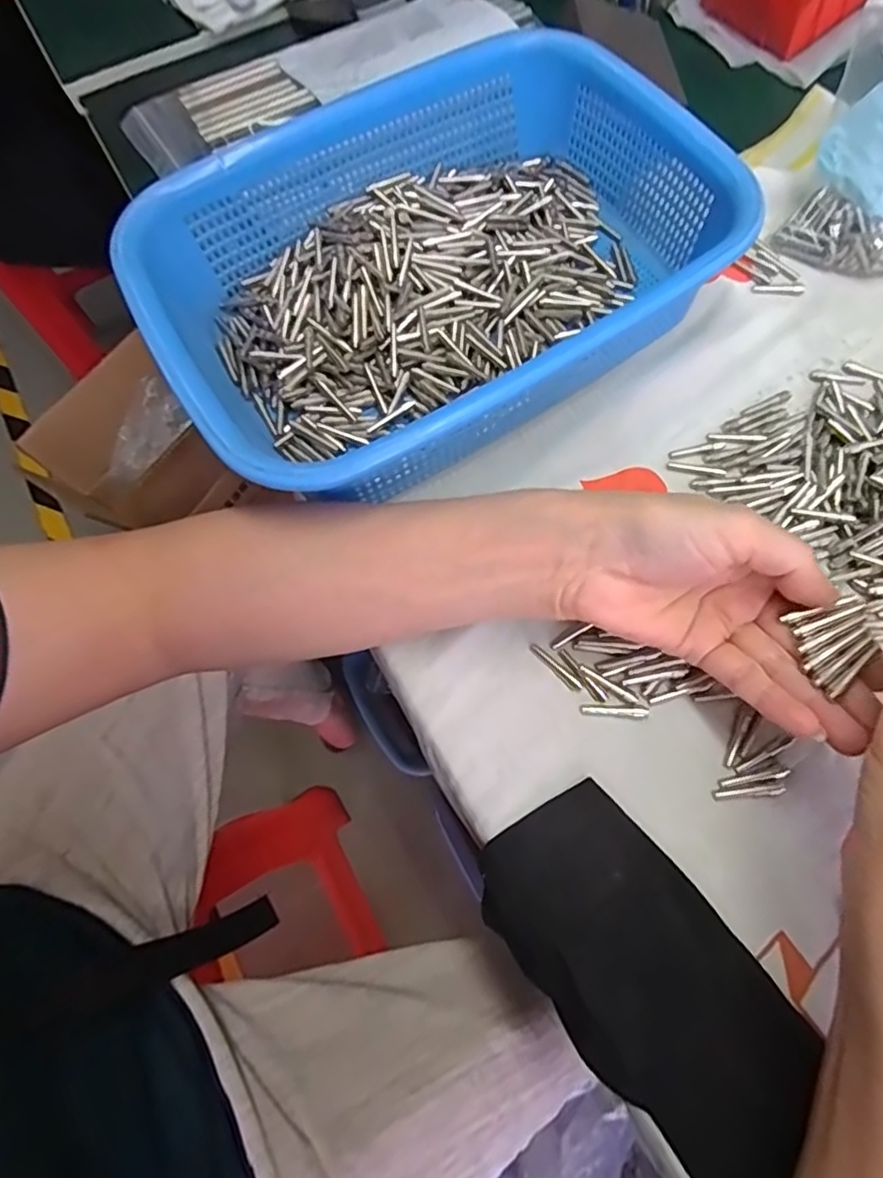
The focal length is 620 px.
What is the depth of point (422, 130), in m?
0.295
